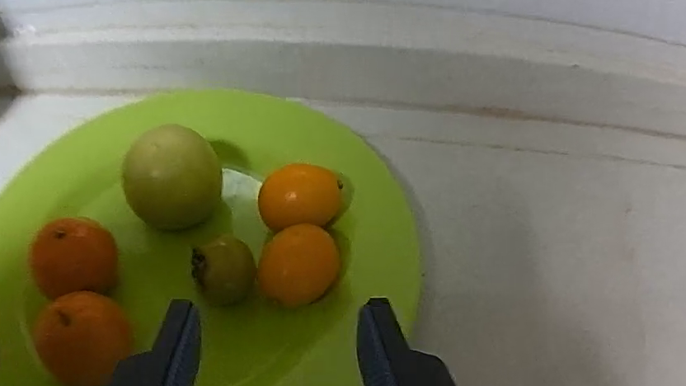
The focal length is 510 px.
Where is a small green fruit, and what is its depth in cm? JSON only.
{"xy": [224, 268], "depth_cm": 20.6}
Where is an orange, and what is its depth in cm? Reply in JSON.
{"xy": [298, 262], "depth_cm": 20.4}
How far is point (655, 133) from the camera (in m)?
0.276
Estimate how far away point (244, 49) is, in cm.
30.2
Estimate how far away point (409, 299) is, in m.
0.198
